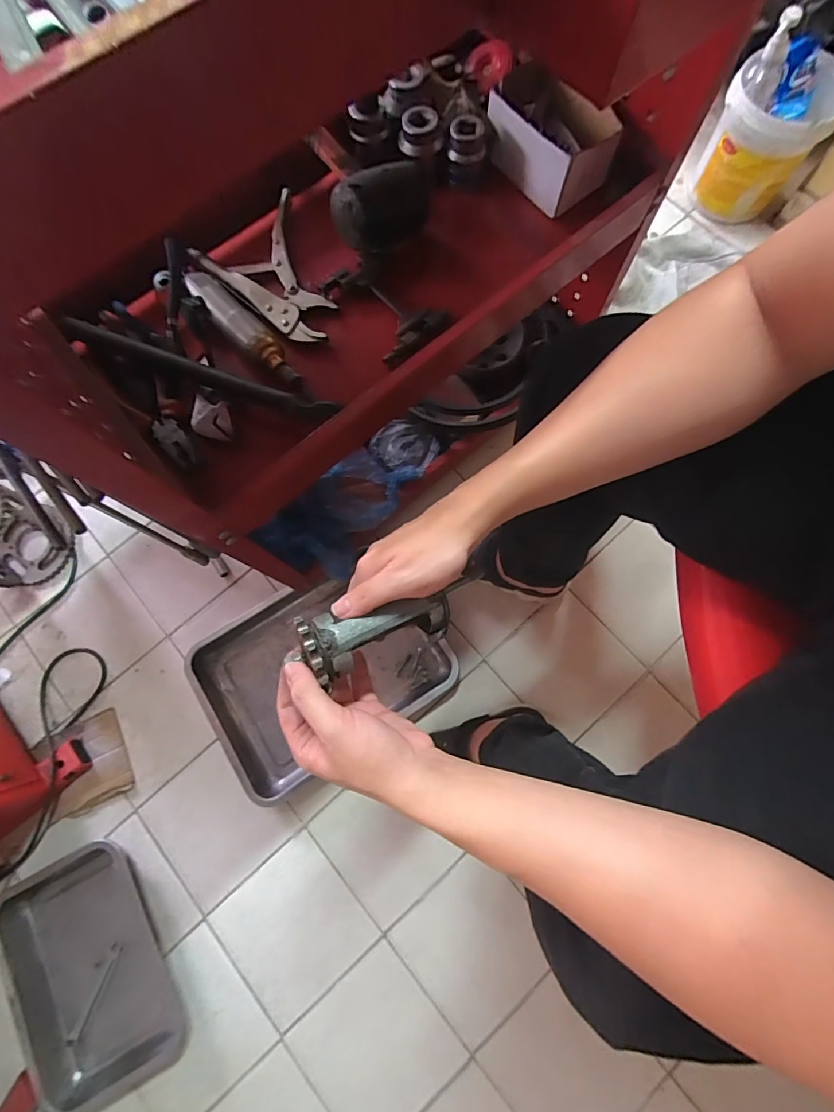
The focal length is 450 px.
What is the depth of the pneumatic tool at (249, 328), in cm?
51.1
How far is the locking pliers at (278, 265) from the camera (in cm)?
53.3
